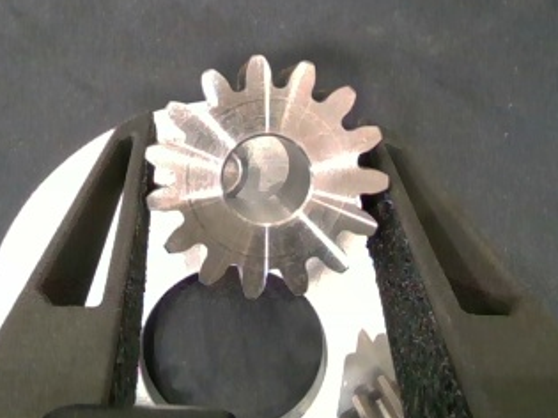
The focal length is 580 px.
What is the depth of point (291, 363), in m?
0.162
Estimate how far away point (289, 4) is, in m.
0.153
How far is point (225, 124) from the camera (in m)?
0.102
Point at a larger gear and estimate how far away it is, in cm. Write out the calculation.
Location: (263, 179)
Edges: (158, 184), (369, 168)
Size in the image = √((369 - 158)² + (184 - 168)²) = 212 px
Physical size ≈ 3.7 cm
Depth = focal length · physical size / size in the image = 580 · 3.7 / 212 = 10.1 cm
